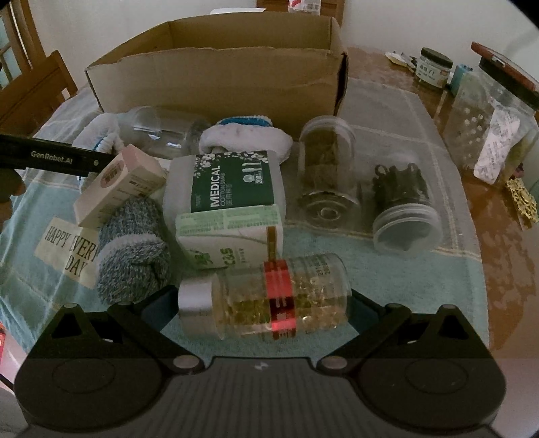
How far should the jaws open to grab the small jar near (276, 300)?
approximately 4 cm
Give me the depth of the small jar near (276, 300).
approximately 12 cm
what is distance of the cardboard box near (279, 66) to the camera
approximately 18 cm
